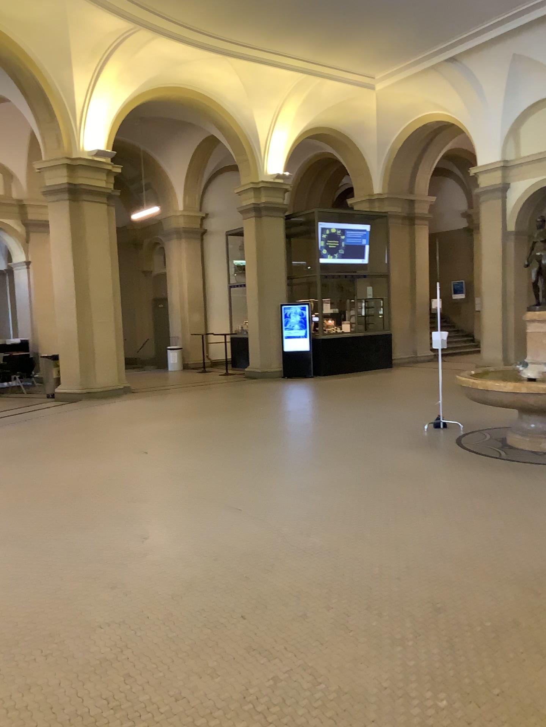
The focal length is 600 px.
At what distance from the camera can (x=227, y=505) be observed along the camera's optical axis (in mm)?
4922

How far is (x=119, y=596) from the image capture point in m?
3.44

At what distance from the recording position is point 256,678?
2.64 metres

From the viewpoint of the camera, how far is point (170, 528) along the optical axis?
14.7ft

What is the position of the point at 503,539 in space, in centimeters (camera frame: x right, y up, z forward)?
(156, -124, 407)

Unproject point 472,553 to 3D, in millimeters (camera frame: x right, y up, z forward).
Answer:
(1279, -1268, 3863)

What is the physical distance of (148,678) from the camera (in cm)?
267

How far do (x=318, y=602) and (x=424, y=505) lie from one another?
175 centimetres

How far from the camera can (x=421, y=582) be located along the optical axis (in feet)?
11.5

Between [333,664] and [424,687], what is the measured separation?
41 centimetres

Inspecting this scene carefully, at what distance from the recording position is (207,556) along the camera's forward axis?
3.95 metres

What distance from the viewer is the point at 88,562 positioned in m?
3.92

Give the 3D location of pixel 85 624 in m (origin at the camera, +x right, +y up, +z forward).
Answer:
(-0.97, -1.40, 3.14)

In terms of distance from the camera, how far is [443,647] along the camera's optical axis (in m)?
2.83
